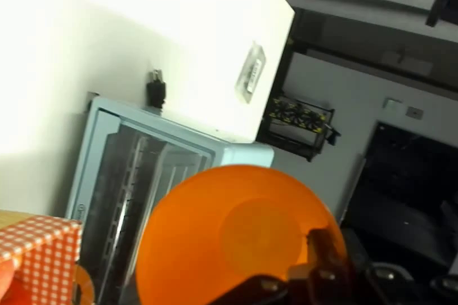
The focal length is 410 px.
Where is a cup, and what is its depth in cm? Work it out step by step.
Location: (207, 236)
Endpoints: (136, 271), (314, 194)
Apparent size = sqrt((314 - 136)^2 + (271 - 194)^2) = 194 px
Actual size: about 8.1 cm
Depth = focal length * actual size / apparent size = 410 * 8.1 / 194 = 17.1 cm
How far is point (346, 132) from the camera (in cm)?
388.3
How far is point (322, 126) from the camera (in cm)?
339.5
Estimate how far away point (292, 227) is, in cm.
17.9
